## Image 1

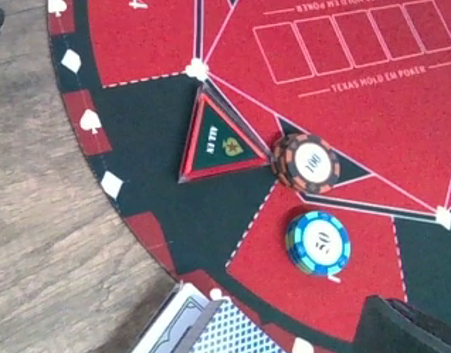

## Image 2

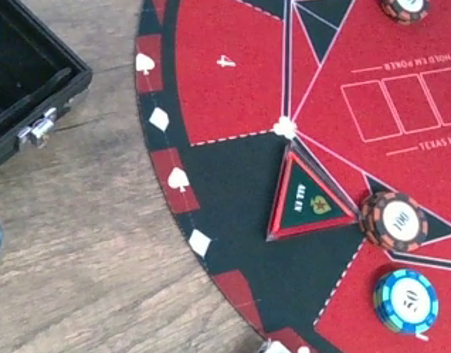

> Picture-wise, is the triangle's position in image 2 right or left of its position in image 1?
Right
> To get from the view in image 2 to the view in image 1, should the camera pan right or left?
Right
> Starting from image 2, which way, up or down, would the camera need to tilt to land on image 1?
Down
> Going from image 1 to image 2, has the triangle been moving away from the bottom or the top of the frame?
The top
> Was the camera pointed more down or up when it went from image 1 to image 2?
Up
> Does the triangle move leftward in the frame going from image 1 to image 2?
No
